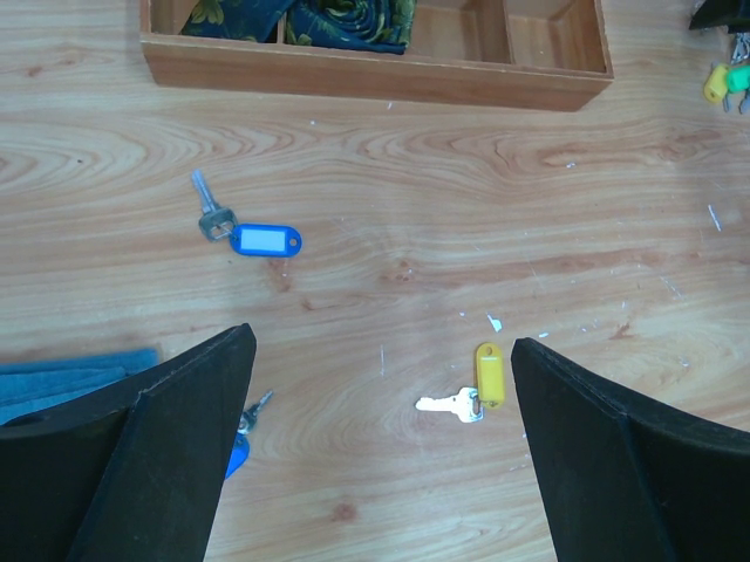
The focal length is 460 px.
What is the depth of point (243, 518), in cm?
29.0
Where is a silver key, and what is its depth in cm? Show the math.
Position in the image: (459, 404)
Edge pixels: (415, 405), (479, 405)
Span in the image = 479 − 415 = 64 px
True span ≈ 4.9 cm
Distance from the camera = focal length × true span / span in the image = 460 × 4.9 / 64 = 35.2 cm
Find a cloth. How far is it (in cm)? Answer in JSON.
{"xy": [32, 386], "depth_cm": 25.1}
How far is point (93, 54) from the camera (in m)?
0.317
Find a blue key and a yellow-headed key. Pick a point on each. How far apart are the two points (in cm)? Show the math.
Blue key: pixel (272, 240), depth ≈ 32.0 cm
Yellow-headed key: pixel (490, 381), depth ≈ 34.1 cm
Difference across the image ≈ 18.8 cm
Depth difference = 34.1 − 32.0 = 2.1 cm
Distance = √(difference across the image² + depth difference²) = √(18.8² + 2.1²) = 18.9 cm
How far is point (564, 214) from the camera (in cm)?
38.6
